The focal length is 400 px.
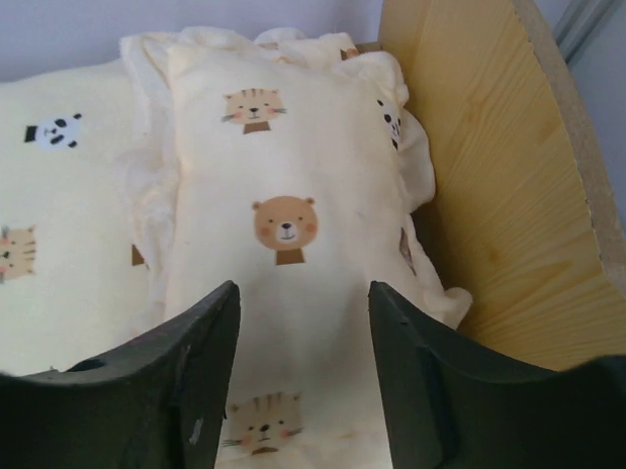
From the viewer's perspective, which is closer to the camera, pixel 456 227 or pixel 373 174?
pixel 373 174

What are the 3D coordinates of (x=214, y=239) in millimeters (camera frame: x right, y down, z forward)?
(-41, 2, 164)

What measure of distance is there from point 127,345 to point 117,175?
152mm

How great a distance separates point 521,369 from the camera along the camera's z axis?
6.8cm

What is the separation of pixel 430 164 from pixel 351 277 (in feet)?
0.431

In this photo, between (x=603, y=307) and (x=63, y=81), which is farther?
(x=63, y=81)

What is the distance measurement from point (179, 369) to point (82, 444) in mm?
29

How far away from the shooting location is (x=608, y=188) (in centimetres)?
12.2

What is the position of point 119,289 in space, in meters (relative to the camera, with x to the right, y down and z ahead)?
(-0.096, 0.027, 0.197)

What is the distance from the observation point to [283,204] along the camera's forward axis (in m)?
0.167

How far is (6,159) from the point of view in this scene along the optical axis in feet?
0.742

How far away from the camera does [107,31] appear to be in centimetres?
33.9

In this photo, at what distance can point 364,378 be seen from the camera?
0.496 feet

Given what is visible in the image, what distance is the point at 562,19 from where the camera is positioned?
0.425 meters

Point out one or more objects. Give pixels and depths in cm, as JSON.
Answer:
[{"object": "light wooden headboard", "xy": [499, 161], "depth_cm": 17.2}]

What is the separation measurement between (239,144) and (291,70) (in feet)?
0.198

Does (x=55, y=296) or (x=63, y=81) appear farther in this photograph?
(x=63, y=81)

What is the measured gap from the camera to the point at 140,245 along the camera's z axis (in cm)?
19.0
